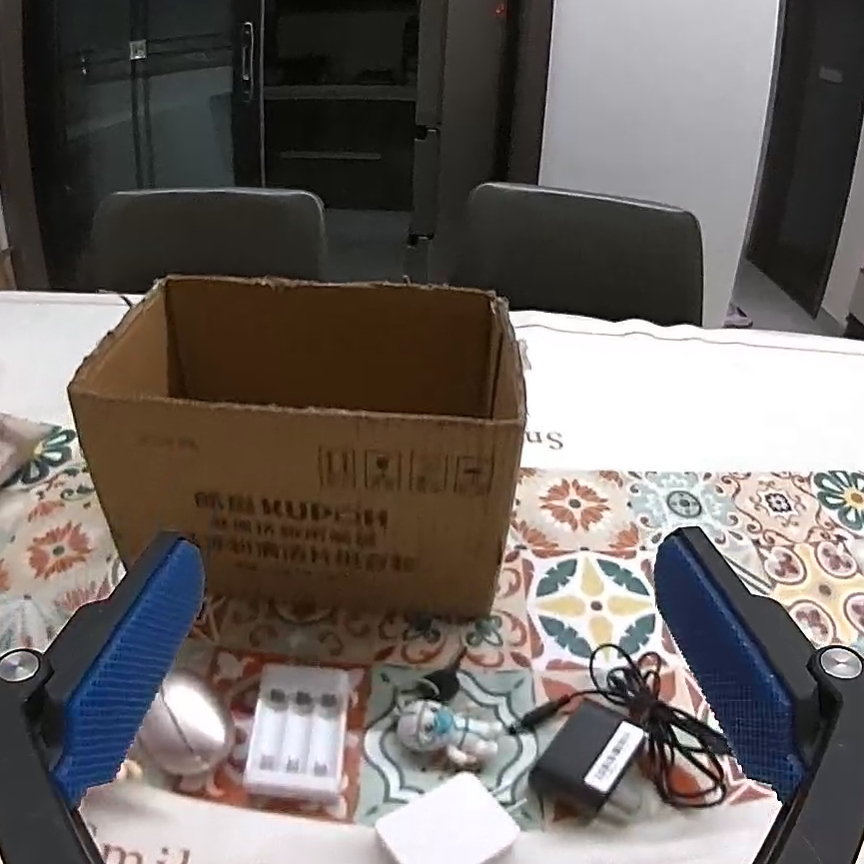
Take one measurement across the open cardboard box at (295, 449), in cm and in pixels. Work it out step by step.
Physical size ≈ 20.7 cm
Opposite edges: (287, 609), (304, 281)
Size in the image = √((304 − 287)² + (609 − 281)²) = 328 px
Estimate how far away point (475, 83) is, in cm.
153.3
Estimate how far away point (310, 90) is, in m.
3.035
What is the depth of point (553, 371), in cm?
61.5
